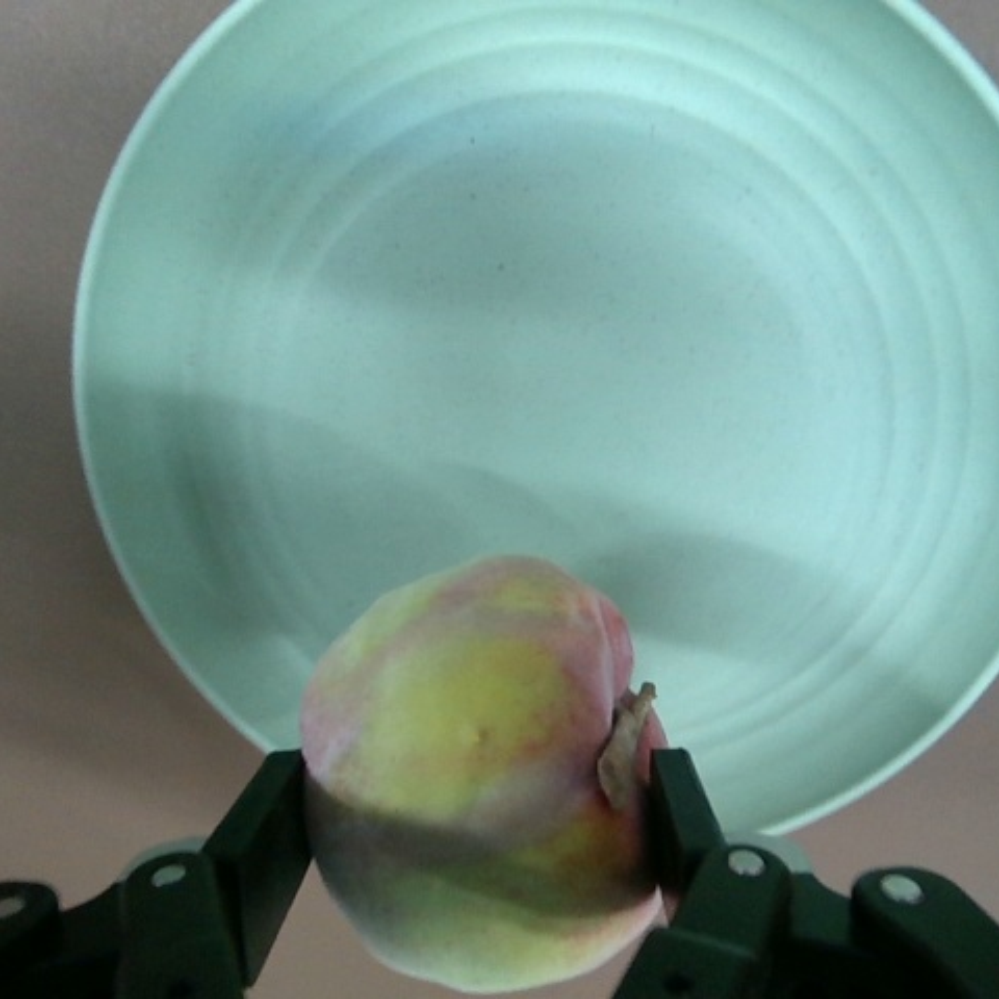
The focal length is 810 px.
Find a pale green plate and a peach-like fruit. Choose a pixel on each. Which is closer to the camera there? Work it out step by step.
Pale green plate: pixel (687, 302), depth ≈ 17.8 cm
Peach-like fruit: pixel (479, 737), depth ≈ 12.9 cm
Depths: 12.9 < 17.8
Closer to the camera: peach-like fruit
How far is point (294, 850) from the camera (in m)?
0.144
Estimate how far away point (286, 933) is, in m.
0.273
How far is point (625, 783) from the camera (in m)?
0.134
